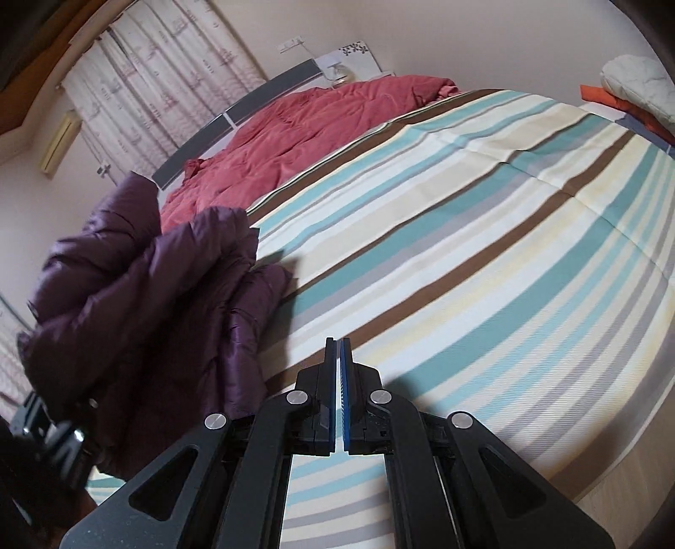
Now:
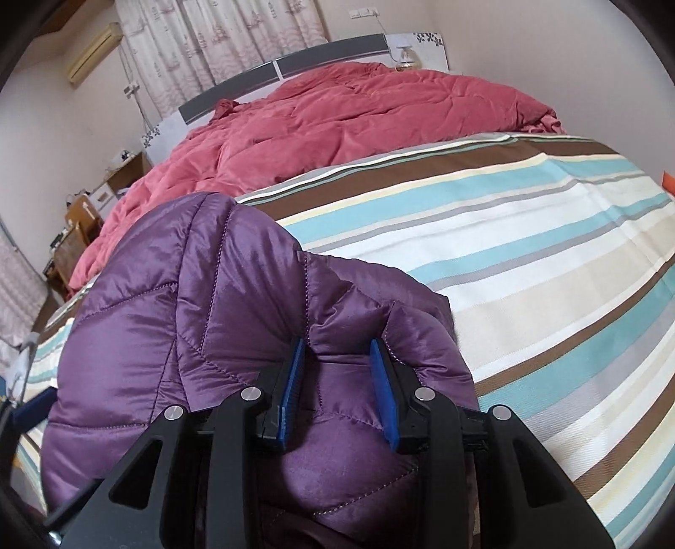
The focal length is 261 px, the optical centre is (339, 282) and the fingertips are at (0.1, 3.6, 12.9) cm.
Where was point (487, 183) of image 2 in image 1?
[356, 166]
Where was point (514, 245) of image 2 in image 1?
[361, 197]
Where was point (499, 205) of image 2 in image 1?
[359, 177]
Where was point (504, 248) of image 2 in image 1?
[353, 202]
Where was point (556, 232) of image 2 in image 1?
[397, 176]
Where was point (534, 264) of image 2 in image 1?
[373, 202]
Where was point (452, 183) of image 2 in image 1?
[333, 177]
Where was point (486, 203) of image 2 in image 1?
[350, 180]
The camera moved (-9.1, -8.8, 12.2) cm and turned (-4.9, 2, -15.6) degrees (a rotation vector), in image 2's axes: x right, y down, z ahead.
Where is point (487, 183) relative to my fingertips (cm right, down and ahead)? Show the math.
Match in image 1: (356, 166)
Lens distortion: too large to triangulate
Depth by eye ≈ 22.3 cm
Right of the camera ≈ 15.3 cm
Down from the camera ≈ -10.2 cm
Offset = (right, down, depth) − fingertips = (15.3, -10.2, 22.3) − (0.1, 3.6, 12.9) = (15.2, -13.8, 9.4) cm
Between the fingers? no
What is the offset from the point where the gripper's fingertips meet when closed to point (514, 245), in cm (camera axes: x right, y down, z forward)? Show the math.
Match in image 1: (361, 197)
Lens distortion: too large to triangulate
Depth by eye ≈ 16.8 cm
Right of the camera ≈ 13.6 cm
Down from the camera ≈ -2.9 cm
Offset = (right, down, depth) − fingertips = (13.6, -2.9, 16.8) − (0.1, 3.6, 12.9) = (13.5, -6.5, 3.9) cm
Between the fingers? no
